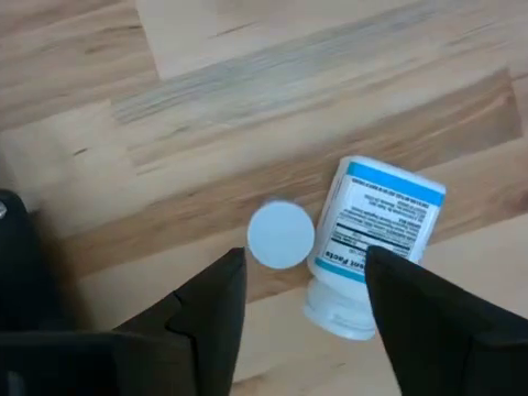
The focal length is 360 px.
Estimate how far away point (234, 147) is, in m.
0.196
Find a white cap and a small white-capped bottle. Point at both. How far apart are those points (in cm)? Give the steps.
White cap: pixel (281, 229), depth ~ 13.9 cm
Small white-capped bottle: pixel (383, 202), depth ~ 16.3 cm
Gap in the image plane ~ 4.8 cm
Depth gap = 16.3 - 13.9 = 2.4 cm
Straight-line distance = sqrt(gap in the image plane**2 + depth gap**2) = sqrt(4.8**2 + 2.4**2) = 5.4 cm
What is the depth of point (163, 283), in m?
0.202
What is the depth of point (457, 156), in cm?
20.2
